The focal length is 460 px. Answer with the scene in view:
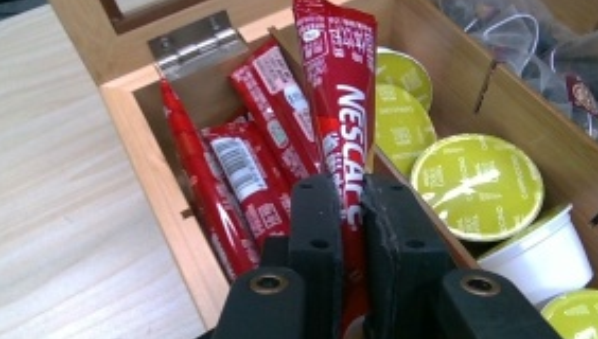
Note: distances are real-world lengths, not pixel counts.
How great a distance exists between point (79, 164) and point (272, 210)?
0.161 meters

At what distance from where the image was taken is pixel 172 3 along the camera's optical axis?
202 millimetres

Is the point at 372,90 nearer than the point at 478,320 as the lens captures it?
No

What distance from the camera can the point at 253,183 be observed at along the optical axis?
170 millimetres

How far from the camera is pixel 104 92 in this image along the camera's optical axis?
0.646ft

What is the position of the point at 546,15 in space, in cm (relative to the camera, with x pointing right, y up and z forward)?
(12.1, 7.5, 22.5)

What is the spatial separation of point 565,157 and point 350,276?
5.07 inches

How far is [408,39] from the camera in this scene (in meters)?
0.238

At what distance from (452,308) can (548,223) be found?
11.9cm

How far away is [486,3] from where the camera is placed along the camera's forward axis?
23.5 cm

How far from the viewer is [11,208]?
0.839 feet

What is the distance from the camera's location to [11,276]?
232mm

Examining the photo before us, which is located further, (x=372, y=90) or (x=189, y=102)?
(x=189, y=102)

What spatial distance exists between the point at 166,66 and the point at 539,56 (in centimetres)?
17.3

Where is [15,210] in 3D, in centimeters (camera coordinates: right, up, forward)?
(-15.6, -2.3, 25.5)

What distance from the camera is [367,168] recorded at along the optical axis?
0.115 meters

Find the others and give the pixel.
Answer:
[244,164]
